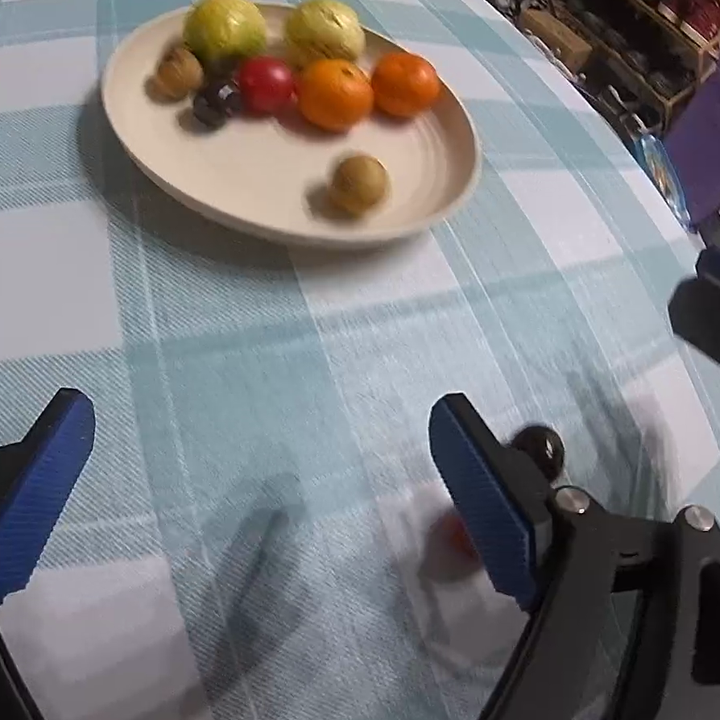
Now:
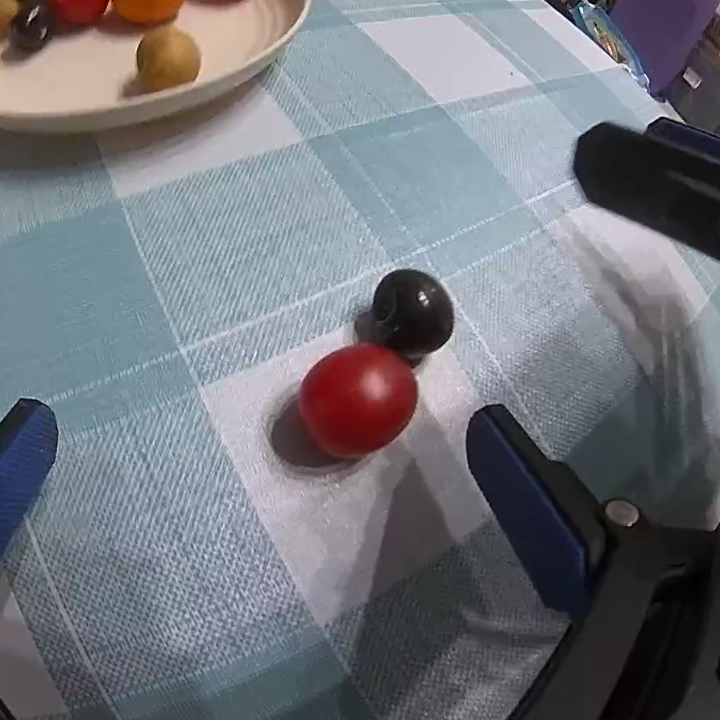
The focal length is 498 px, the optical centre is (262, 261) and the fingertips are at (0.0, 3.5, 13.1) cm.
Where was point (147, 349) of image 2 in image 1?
[337, 462]
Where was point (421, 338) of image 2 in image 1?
[542, 478]
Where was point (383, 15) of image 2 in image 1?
[516, 165]
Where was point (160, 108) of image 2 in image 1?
[358, 241]
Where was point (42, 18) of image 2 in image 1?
[232, 98]
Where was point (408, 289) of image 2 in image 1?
[540, 442]
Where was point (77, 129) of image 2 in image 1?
[274, 238]
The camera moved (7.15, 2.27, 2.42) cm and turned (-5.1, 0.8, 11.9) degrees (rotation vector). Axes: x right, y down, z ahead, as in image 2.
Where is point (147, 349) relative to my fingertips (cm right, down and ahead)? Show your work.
In image 1: (337, 462)
Lens distortion: small
Without the rotation = (337, 462) rotated by (5.1, -0.8, -11.9) degrees = (362, 394)
Parallax in x = 362 - 147 = 215 px
Pixels from centre = 362 - 262 = 100 px
Depth = (focal length × move right - pixels from centre × move ahead) / parallax = (498 × 7.15 - 100 × 2.42) / 215 = (3560.7 - 242) / 215 = 3318.7 / 215 = 15.4 cm
Right of the camera = (x - centre x) × depth / focal length = (147 - 262) × 15.4 / 498 = -3.6 cm
Down from the camera = (y - centre y) × depth / focal length = (349 - 261) × 15.4 / 498 = 2.7 cm
From the fingertips = (right, down, depth) - fingertips = (-3.6, 2.7, 15.4) - (0.0, 3.5, 13.1) = (-3.6, -0.8, 2.3) cm
Between the fingers? no
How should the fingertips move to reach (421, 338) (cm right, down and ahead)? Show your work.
In image 1: (542, 478)
Lens distortion: too large to triangulate
Estimated depth ≈ 13.5 cm
Right of the camera ≈ 4.5 cm
Down from the camera ≈ 2.2 cm
From the fingertips = (right, down, depth) - fingertips = (4.5, 2.2, 13.5) - (0.0, 3.5, 13.1) = (4.5, -1.3, 0.4) cm
Between the fingers? maybe
